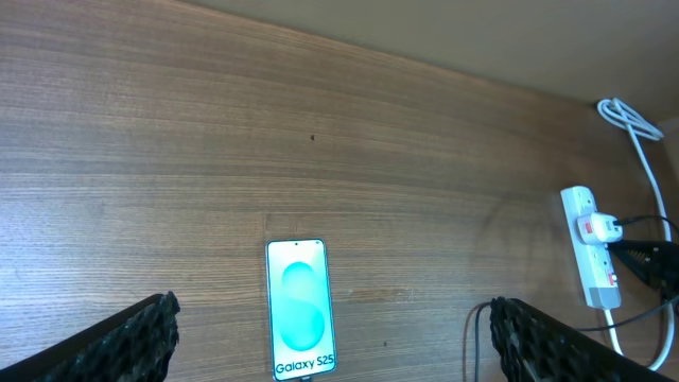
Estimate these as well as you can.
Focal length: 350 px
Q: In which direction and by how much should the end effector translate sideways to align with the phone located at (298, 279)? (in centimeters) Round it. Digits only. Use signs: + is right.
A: -5
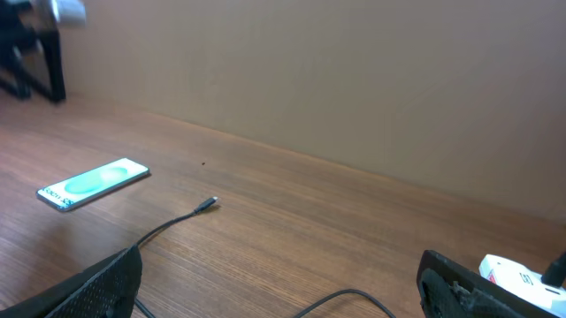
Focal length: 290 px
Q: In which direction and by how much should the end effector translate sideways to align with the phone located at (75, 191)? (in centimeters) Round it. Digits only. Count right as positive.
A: -30
